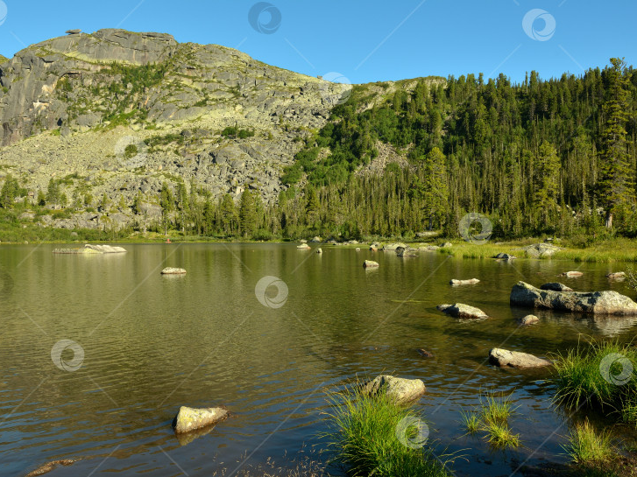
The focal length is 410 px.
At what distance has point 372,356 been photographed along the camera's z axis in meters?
18.4

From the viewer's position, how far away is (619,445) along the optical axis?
971 centimetres

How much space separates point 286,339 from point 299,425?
10.4m

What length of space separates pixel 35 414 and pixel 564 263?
6333cm

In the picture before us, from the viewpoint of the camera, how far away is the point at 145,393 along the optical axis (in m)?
14.5

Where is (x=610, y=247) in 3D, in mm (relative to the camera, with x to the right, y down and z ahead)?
(44558, 1384, 62322)

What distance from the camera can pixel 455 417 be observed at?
1201 centimetres

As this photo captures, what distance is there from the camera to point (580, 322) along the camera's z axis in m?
23.8

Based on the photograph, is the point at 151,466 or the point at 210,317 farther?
the point at 210,317

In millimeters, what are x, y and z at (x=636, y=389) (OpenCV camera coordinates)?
(8818, 4186, 11306)

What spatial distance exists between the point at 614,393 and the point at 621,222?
257ft

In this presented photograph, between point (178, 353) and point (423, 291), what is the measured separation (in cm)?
2363

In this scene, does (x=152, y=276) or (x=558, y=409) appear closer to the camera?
(x=558, y=409)

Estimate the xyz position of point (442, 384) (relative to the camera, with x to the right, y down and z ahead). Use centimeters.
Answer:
(446, 529, 1476)

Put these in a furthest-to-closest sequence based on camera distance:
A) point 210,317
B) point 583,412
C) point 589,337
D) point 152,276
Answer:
1. point 152,276
2. point 210,317
3. point 589,337
4. point 583,412

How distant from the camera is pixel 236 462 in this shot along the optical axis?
9706 mm

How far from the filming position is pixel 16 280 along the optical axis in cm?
4716

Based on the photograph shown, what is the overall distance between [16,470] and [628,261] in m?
67.2

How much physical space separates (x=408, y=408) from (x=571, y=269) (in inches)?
1847

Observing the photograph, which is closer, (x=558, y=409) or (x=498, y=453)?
(x=498, y=453)

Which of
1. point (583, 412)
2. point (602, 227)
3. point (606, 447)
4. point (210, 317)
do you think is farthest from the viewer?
point (602, 227)

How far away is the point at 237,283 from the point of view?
44783mm

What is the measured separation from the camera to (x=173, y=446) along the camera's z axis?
10.5 meters
